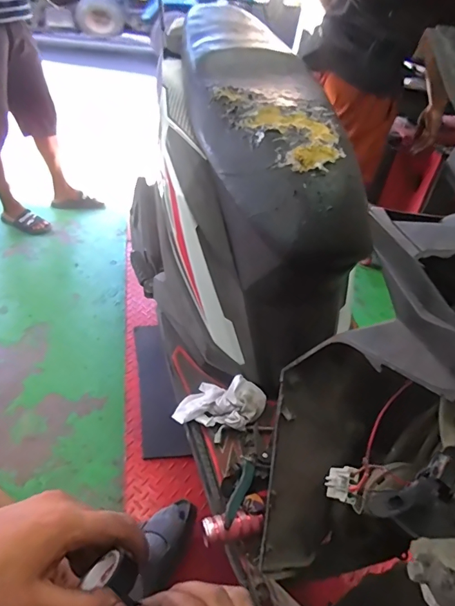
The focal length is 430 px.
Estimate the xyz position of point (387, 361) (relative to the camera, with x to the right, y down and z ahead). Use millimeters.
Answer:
(128, 47, 346)

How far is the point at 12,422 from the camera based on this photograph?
1194 millimetres

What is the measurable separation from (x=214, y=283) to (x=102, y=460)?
67.6 cm

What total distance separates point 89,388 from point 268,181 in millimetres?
985

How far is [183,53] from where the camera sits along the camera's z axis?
911mm

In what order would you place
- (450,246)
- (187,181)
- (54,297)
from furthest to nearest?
(54,297) > (187,181) > (450,246)

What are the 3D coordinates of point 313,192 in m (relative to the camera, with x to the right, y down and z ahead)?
(0.116, -0.149, 0.590)

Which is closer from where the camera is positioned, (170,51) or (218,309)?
(218,309)

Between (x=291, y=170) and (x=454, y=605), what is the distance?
1.665ft

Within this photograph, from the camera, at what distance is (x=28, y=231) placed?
2.155m

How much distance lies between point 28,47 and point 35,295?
1.083m

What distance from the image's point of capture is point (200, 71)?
81.1 cm

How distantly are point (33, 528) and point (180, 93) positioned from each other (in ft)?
2.699

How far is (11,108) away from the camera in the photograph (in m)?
1.986

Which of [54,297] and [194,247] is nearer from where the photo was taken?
[194,247]

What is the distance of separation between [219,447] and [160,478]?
0.350 metres

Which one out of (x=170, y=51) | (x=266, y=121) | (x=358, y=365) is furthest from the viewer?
(x=170, y=51)

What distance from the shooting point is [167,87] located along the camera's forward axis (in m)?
0.883

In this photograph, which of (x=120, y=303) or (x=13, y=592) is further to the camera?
(x=120, y=303)

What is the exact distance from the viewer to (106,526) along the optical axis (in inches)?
11.91

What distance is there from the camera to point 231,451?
0.704 metres

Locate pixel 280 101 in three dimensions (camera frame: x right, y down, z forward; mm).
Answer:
(87, -333, 720)

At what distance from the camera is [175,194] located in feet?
2.501
